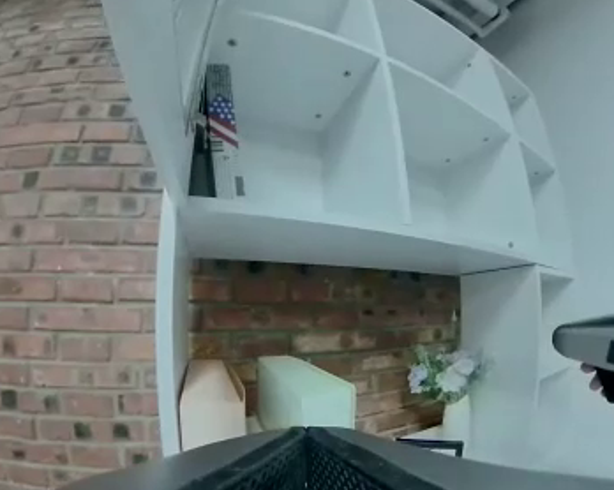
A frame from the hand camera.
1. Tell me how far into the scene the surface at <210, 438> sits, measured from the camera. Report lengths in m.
0.194 m.
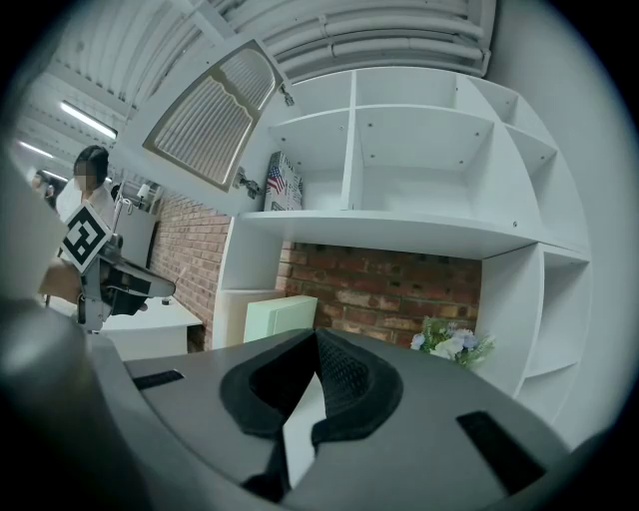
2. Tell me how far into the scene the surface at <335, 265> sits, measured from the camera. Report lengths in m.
0.560 m.
